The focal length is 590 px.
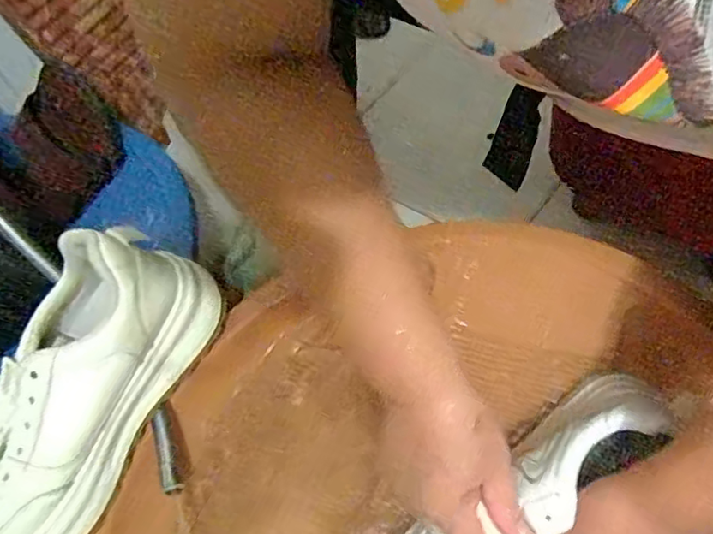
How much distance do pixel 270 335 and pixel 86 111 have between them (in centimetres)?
45.9

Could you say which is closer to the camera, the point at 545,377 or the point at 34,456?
the point at 34,456

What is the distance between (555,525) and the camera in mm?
324

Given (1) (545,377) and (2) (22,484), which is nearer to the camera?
(2) (22,484)

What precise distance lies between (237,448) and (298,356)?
0.087 m

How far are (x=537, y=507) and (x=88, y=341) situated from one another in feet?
0.956

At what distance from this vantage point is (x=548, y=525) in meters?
0.326

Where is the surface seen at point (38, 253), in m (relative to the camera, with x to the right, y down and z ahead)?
(-0.260, -0.008, 0.552)

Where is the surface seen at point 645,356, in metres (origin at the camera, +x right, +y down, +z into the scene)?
(0.218, 0.068, 0.411)

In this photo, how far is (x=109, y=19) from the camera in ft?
2.621

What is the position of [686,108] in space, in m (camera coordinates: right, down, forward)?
(0.113, -0.054, 0.190)

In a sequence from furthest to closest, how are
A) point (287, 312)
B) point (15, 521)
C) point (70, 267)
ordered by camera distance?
point (287, 312) > point (70, 267) > point (15, 521)

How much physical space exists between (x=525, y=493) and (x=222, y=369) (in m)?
0.267

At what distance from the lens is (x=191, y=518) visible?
458 millimetres

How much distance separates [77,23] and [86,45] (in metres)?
0.024

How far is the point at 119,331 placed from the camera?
0.400m

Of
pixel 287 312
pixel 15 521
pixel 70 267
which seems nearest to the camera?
pixel 15 521

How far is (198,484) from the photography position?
1.542ft

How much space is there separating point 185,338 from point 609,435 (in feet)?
0.970

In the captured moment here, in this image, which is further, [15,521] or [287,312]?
[287,312]

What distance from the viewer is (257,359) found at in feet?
1.656

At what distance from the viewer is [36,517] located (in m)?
0.386

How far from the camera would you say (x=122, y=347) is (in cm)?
39.9
